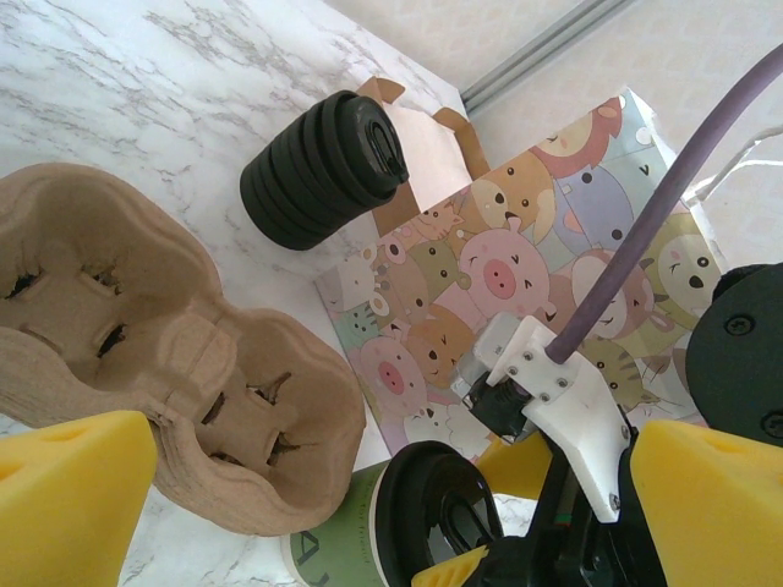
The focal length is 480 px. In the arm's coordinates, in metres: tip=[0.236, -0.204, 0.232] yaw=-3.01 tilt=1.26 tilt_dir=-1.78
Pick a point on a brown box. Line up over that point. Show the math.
Brown box: at (393, 214)
Going straight down, the gripper lands at: (52, 534)
Gap right in the image ≈ 0.192 m
Gap up in the image ≈ 0.315 m
Image right, in the arm's axes = (cos(yaw), sin(yaw)) = (cos(-3.01), sin(-3.01)) = (-0.991, -0.131)
Image up, in the arm's axes = (-sin(yaw), cos(yaw)) = (0.131, -0.991)
Move = gap right * image right + gap up * image up = 0.192 * (-0.991, -0.131) + 0.315 * (0.131, -0.991) = (-0.149, -0.337) m
Goal = tip + move = (0.236, -0.204) + (-0.149, -0.337) = (0.087, -0.541) m
Length of the move = sqrt((-0.149)^2 + (-0.337)^2) = 0.368 m
Lined up to begin with (within 0.02 m)? 0.368 >= 0.02, so no
